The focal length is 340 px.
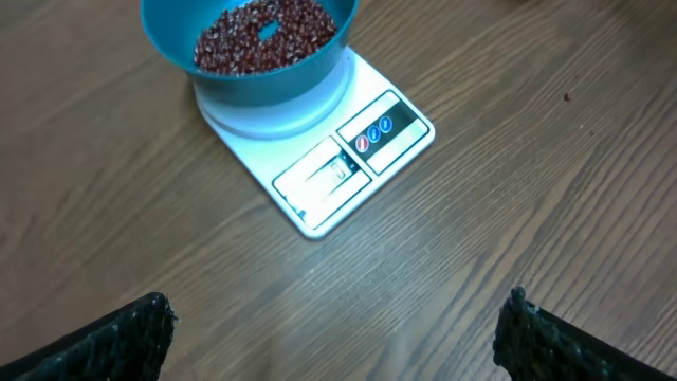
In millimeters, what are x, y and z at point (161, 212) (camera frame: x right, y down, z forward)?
(-161, 19, 308)

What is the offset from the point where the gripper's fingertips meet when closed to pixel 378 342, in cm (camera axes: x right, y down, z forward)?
(3.0, 8.3, 17.0)

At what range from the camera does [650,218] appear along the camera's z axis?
0.960ft

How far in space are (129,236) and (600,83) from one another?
47.2 centimetres

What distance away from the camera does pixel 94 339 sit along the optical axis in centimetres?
6.7

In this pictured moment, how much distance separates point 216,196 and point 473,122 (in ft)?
0.824

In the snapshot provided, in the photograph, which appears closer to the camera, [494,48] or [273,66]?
[273,66]

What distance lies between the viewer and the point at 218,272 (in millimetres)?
287

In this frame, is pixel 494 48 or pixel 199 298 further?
pixel 494 48

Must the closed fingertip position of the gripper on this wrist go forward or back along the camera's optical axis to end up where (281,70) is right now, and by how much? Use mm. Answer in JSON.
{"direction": "forward", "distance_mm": 136}

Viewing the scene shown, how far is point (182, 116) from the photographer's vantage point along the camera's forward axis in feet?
1.125

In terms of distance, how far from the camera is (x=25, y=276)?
0.291 metres

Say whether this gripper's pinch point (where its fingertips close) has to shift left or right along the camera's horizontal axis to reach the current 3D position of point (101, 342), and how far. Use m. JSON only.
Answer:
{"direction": "left", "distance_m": 0.047}

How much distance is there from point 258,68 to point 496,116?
22.6cm

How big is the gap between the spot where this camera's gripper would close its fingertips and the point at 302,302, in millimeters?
192

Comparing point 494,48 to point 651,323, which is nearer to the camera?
point 651,323

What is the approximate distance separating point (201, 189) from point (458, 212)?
0.759 feet

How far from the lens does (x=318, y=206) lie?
28.7 centimetres

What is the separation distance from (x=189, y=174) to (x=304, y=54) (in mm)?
151

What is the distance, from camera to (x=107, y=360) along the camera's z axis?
0.230 ft

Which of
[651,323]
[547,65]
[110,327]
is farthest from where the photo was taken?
[547,65]

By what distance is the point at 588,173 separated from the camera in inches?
12.14

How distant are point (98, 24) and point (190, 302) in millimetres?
341

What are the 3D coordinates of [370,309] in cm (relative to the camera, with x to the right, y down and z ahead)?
(2.4, 9.4, 27.3)

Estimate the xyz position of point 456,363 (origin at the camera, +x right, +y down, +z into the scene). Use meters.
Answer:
(0.088, 0.130, 0.258)

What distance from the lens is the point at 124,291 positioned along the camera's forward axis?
28.4 cm

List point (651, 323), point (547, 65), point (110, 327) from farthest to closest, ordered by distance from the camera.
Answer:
1. point (547, 65)
2. point (651, 323)
3. point (110, 327)
